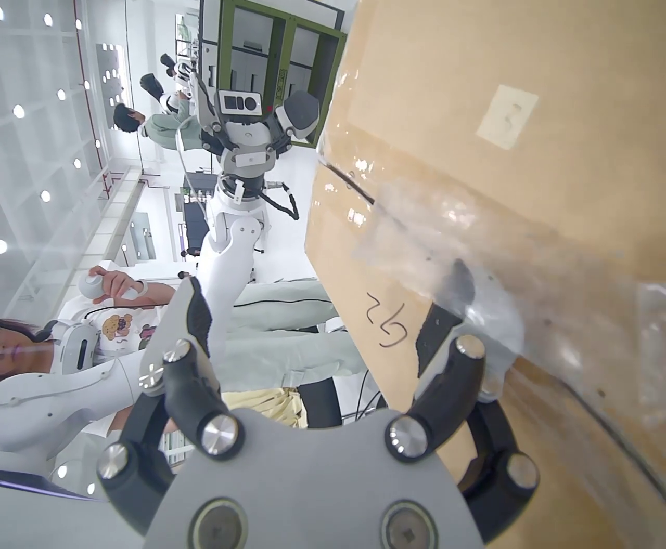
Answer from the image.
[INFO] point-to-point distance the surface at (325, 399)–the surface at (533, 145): 119.3 centimeters
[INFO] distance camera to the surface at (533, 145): 8.9 centimeters
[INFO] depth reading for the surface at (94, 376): 40.2 centimeters
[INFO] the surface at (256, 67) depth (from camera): 145.5 centimeters
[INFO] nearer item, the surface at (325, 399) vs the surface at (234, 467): The surface at (234, 467)
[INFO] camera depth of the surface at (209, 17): 124.2 centimeters
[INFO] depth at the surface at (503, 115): 9.7 centimeters
